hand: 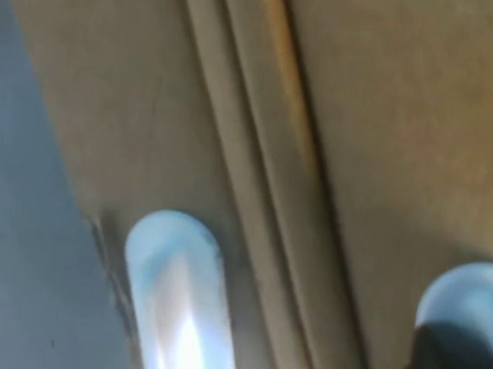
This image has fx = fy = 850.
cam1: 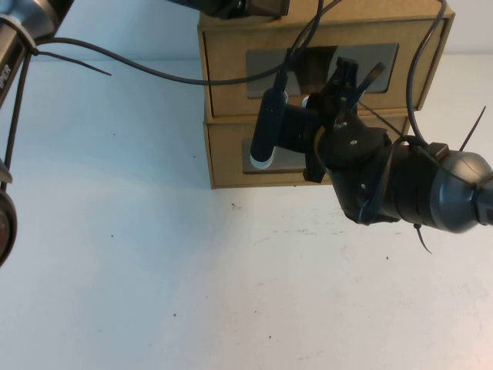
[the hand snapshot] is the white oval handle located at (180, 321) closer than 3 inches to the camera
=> No
